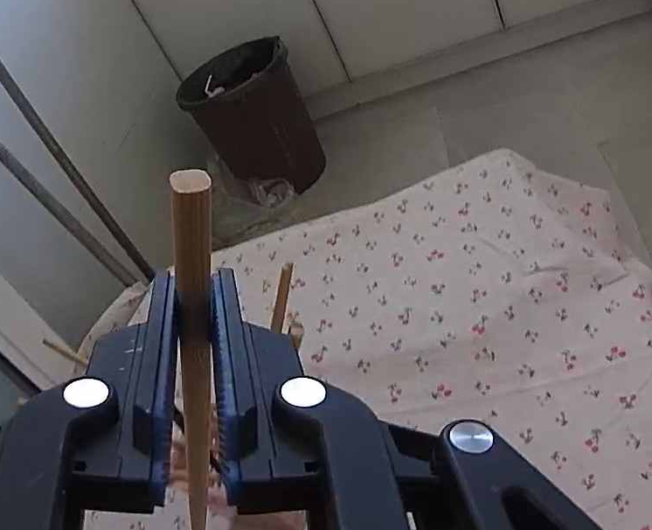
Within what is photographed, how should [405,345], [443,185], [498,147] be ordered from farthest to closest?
[498,147] > [443,185] > [405,345]

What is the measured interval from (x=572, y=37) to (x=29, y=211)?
1.259 meters

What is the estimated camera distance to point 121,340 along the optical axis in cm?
9.3

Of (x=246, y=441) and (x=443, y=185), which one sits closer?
(x=246, y=441)

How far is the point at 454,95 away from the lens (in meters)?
1.221

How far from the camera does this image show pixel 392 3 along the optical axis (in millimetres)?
1116

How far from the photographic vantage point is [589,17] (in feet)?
3.643

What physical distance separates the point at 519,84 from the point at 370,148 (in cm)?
38.7

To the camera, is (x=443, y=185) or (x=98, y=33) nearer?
(x=443, y=185)

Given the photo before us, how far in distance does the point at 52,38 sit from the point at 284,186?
550mm

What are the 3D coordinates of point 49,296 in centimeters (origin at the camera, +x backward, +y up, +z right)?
(-75.2, -6.2, -41.7)

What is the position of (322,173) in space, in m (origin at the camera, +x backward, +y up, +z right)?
(-1.221, 0.207, -0.008)

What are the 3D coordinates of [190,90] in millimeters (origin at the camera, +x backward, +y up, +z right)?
(-1116, 383, -295)

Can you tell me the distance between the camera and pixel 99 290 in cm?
86.8

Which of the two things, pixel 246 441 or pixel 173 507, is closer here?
pixel 246 441

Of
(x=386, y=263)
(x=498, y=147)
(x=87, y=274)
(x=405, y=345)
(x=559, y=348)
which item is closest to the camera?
(x=559, y=348)

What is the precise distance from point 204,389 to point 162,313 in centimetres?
2.9

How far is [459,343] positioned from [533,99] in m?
0.825

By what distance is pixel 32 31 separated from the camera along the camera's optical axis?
2.618 ft

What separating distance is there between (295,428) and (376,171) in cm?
109.7

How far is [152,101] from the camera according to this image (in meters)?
1.140

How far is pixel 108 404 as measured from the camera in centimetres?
7.4

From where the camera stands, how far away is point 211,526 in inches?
16.85
